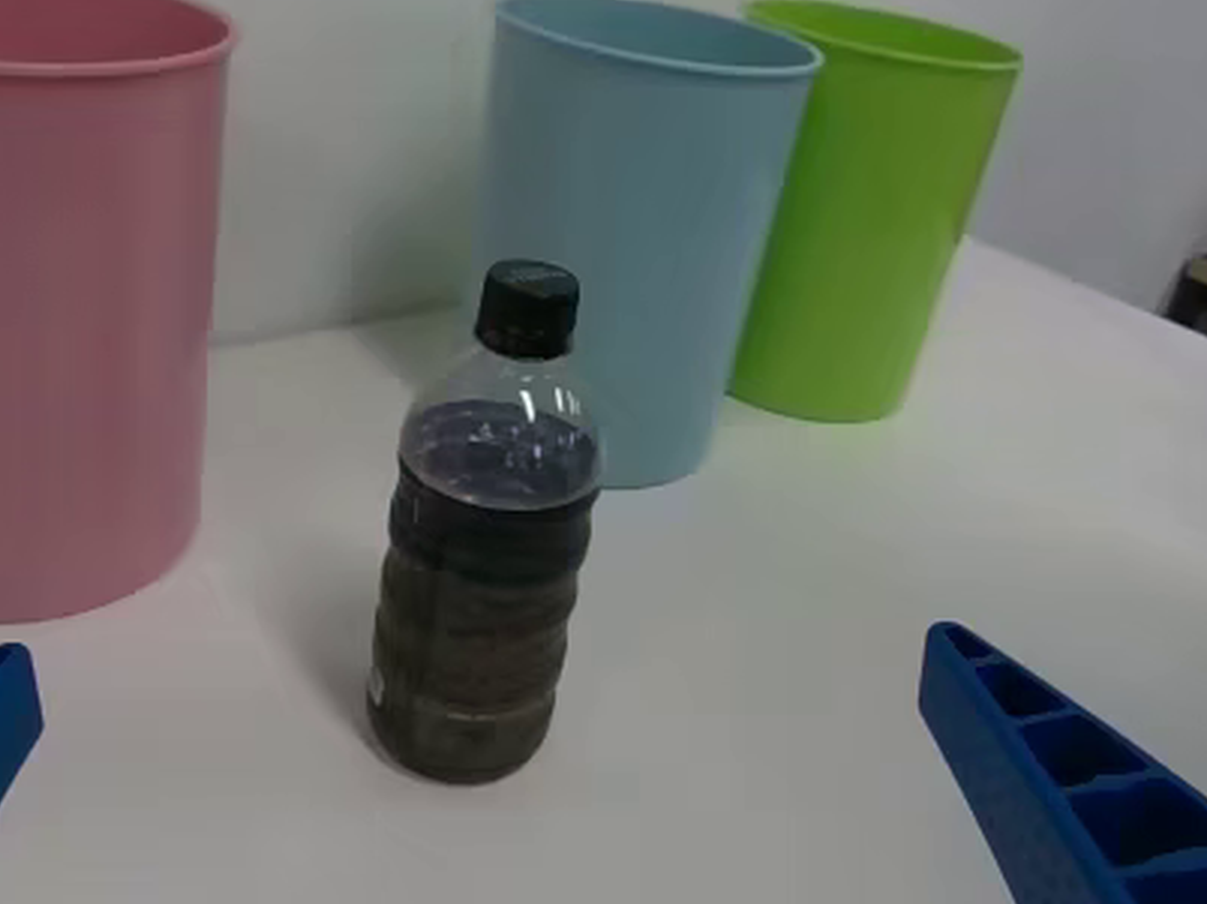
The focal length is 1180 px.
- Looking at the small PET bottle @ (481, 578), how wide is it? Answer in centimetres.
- 6.5cm wide.
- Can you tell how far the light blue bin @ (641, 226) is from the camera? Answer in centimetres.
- Roughly 54.6cm.
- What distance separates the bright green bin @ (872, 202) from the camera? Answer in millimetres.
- Maybe 649mm.
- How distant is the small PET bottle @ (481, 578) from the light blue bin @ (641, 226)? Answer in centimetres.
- Roughly 22.4cm in a straight line.
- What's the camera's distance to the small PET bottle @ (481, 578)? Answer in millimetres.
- The depth is 376mm.
